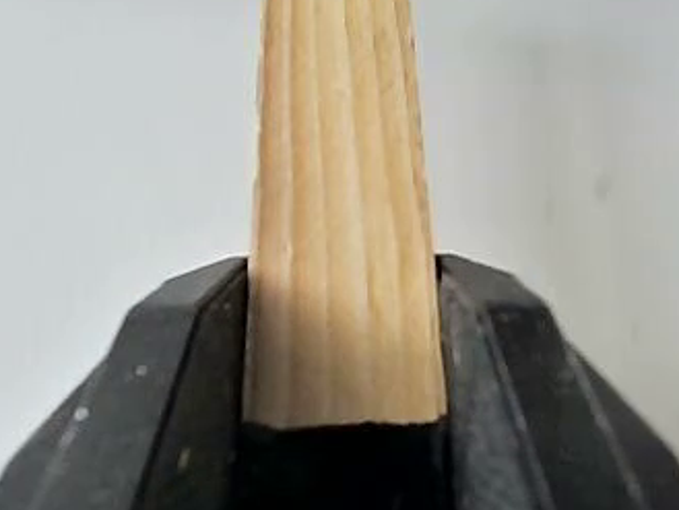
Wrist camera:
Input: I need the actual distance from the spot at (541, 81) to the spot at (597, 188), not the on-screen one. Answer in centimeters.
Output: It comes to 3.9 cm.
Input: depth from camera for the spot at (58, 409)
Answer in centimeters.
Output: 6.4 cm.
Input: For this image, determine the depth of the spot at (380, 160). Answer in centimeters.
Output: Roughly 10.2 cm.
